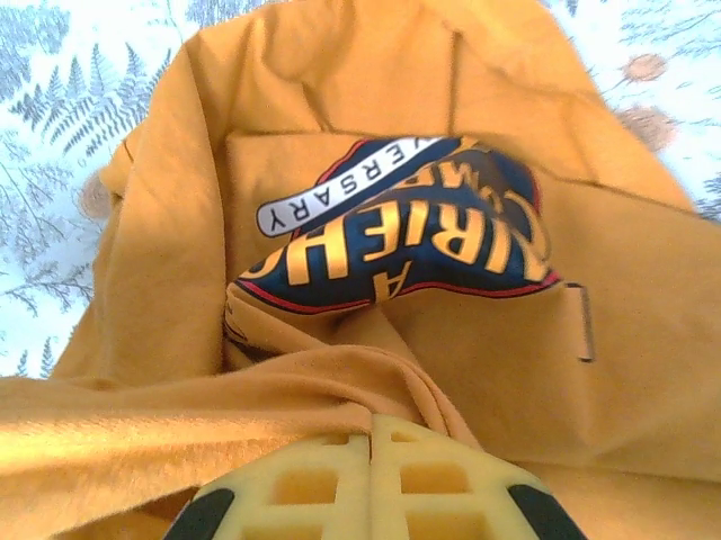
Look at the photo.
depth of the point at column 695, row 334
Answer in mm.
approx. 154 millimetres
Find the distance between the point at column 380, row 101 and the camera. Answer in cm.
approx. 26.7 centimetres
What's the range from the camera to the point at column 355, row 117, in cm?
approx. 26.9 centimetres
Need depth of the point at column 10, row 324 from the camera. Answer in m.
approx. 0.285 metres
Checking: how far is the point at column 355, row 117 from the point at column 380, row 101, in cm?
approx. 1.8 centimetres
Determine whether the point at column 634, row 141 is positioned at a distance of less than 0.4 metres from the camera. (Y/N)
Y
